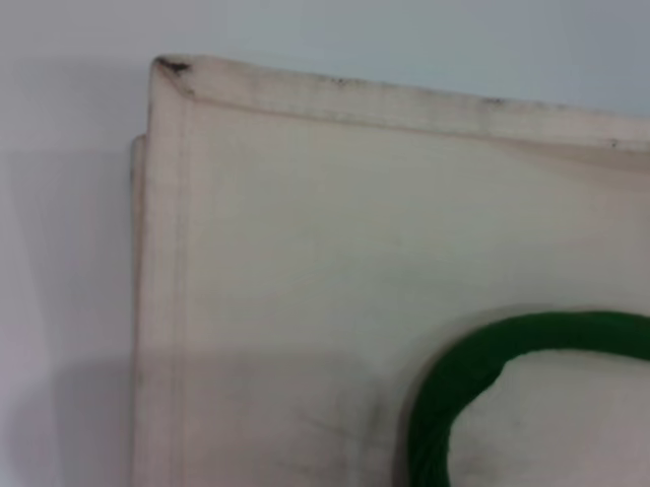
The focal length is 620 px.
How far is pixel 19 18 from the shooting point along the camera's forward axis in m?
0.200

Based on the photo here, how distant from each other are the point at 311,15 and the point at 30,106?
110mm

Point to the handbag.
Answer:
(305, 254)

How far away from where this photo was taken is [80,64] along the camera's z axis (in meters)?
0.205

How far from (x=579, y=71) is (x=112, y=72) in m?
0.212

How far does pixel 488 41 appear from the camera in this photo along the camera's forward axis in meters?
0.278

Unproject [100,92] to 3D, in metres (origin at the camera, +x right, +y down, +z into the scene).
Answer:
(-0.072, -0.051, 0.205)

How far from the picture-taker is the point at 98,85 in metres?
0.205

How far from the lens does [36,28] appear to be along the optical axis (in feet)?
0.662

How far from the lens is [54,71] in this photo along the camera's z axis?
7.93 inches

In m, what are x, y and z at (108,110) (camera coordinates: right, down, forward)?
(-0.069, -0.045, 0.204)

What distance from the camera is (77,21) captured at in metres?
0.207

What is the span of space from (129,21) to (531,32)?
182mm

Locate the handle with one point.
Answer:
(477, 356)

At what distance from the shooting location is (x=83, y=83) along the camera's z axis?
20.4 centimetres
